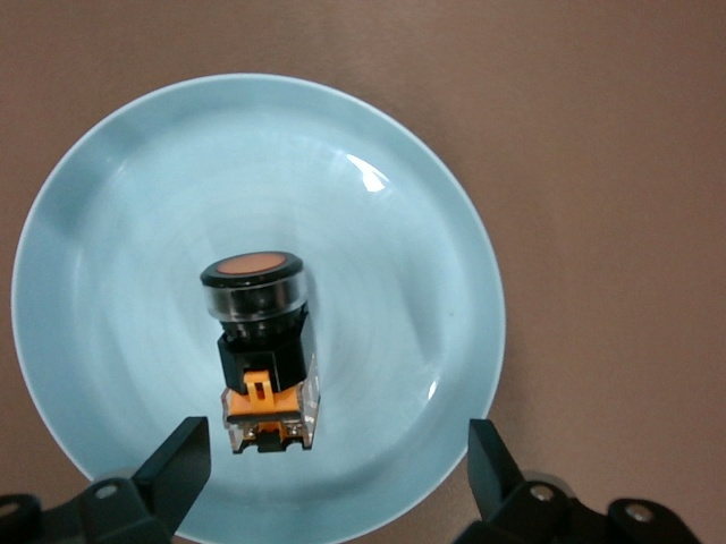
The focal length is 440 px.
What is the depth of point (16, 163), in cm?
17.5
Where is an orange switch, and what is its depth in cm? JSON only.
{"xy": [258, 339], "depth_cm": 14.7}
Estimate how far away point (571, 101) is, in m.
0.169
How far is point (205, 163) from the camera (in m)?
0.169
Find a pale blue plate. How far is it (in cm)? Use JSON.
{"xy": [136, 227], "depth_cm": 17.4}
